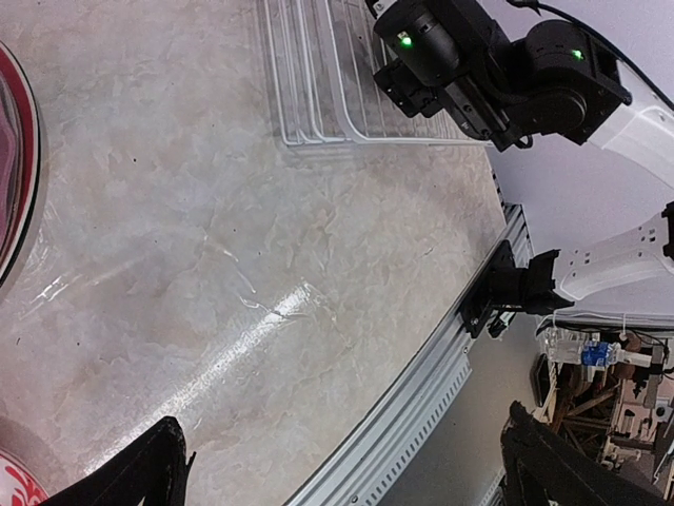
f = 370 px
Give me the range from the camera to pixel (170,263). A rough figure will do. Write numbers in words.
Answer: twenty-seven centimetres
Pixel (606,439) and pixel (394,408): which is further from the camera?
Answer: pixel (606,439)
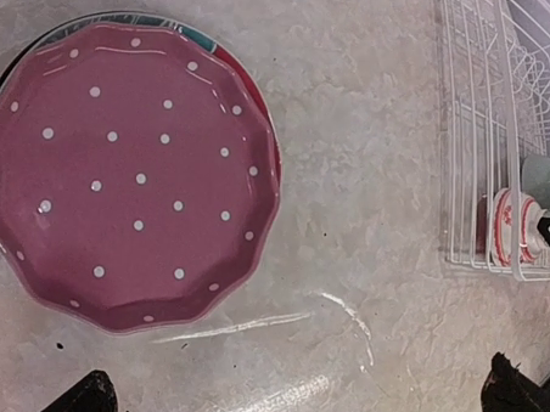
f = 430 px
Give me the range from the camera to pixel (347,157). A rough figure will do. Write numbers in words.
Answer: forty-one centimetres
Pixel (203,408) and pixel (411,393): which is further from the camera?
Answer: pixel (411,393)
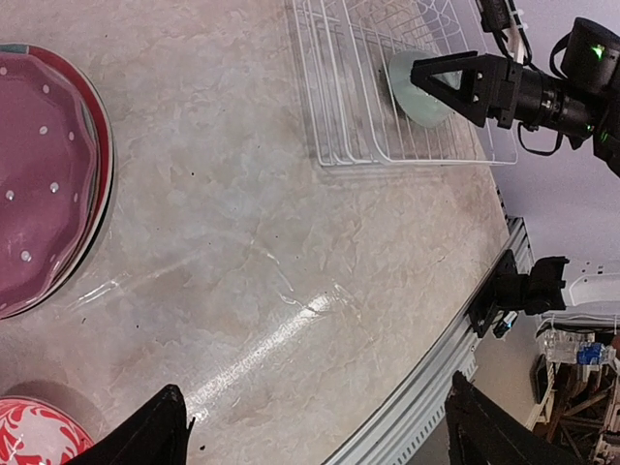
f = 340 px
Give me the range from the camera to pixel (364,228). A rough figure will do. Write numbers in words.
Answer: forty centimetres
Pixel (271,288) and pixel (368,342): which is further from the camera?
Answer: pixel (368,342)
